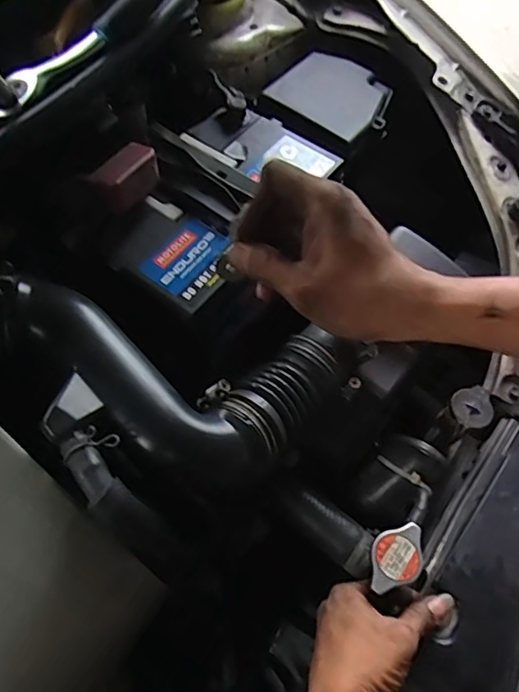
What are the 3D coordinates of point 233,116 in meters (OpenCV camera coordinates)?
(-0.029, -0.250, 0.576)

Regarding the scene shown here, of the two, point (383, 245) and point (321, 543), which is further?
point (321, 543)

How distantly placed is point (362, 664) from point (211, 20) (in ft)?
2.184

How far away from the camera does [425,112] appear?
0.668 m

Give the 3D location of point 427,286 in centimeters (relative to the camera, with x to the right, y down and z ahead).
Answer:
(9.6, -3.4, 31.0)

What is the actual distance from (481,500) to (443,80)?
0.464m

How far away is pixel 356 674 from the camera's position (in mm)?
391

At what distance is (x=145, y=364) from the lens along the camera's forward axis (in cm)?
41.7

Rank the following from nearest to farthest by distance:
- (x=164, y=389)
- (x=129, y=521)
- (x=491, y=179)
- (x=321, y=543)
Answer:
(x=129, y=521)
(x=164, y=389)
(x=321, y=543)
(x=491, y=179)

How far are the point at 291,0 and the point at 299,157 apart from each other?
0.265 m

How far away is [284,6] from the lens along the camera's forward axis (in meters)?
0.668

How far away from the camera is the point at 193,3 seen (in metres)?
0.521

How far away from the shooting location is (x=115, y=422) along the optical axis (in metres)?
0.395

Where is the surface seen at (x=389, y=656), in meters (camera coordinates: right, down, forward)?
(0.094, 0.227, 0.395)

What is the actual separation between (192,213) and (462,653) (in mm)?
447

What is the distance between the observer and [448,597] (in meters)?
0.454

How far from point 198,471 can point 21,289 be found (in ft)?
0.673

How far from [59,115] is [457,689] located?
56.8 centimetres

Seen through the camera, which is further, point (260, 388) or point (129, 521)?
point (260, 388)

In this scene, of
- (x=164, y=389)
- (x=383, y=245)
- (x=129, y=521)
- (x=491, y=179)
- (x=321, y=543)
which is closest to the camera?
(x=383, y=245)

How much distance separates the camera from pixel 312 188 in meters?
0.317

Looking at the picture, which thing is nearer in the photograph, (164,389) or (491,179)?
(164,389)

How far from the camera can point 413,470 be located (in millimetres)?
516
